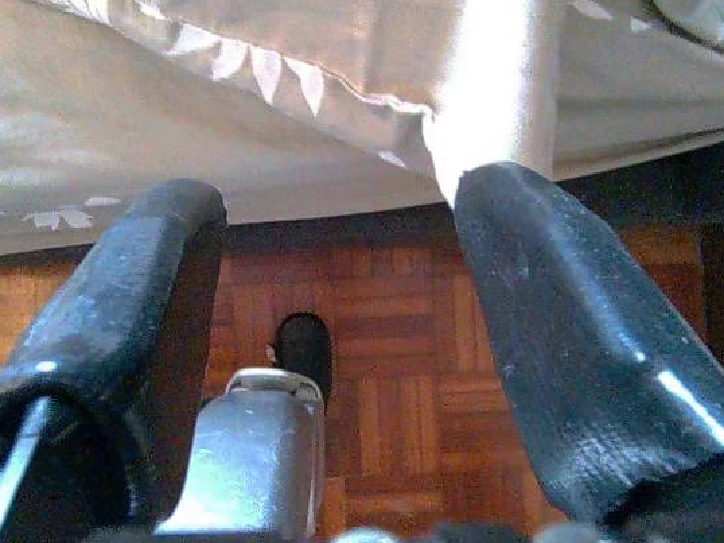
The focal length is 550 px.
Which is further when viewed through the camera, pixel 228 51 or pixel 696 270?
pixel 696 270

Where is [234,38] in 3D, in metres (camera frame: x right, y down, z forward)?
(-0.044, -0.081, 0.185)

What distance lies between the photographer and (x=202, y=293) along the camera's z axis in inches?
3.05

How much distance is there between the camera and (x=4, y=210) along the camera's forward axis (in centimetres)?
31.9

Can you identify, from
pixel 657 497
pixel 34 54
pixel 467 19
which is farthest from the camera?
pixel 34 54

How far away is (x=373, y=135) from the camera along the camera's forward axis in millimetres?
192

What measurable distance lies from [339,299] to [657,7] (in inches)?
19.84

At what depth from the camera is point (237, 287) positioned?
676 mm

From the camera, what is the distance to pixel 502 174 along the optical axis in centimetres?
8.7

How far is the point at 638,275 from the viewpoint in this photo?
0.065 metres

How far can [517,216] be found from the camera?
0.252 ft

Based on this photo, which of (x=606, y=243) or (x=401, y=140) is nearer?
(x=606, y=243)

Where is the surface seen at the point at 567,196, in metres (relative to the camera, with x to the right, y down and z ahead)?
(0.030, -0.011, 0.079)

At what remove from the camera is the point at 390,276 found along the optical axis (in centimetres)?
68.4

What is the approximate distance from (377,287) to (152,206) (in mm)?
612

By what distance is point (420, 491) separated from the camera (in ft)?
2.262

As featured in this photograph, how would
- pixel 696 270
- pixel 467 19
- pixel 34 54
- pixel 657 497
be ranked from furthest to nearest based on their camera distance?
pixel 696 270 > pixel 34 54 > pixel 467 19 > pixel 657 497

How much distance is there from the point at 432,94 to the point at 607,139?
0.170 metres

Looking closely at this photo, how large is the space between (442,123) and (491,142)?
24mm

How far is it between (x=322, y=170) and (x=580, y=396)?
0.238 meters

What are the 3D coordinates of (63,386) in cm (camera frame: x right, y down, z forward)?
(-3.1, 1.2, 5.4)

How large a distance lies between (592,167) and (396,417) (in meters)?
0.442

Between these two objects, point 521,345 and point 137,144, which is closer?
point 521,345
